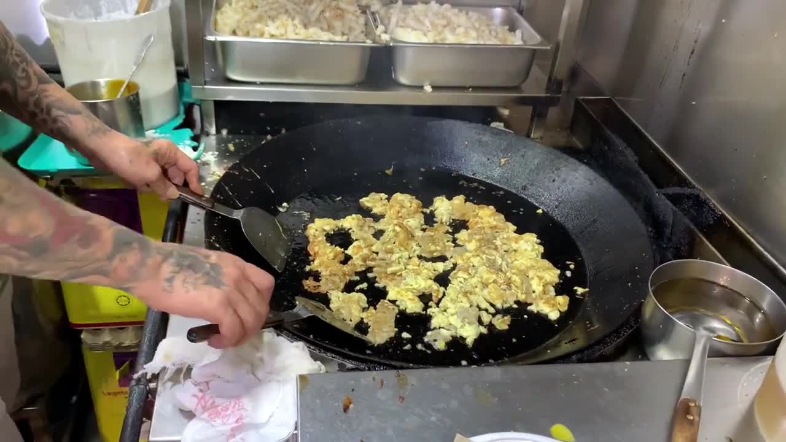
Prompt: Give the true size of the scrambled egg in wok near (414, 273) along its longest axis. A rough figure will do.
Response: 0.4 metres

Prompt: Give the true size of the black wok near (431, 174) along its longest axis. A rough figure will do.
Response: 0.8 metres

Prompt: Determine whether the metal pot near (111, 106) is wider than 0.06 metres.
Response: yes

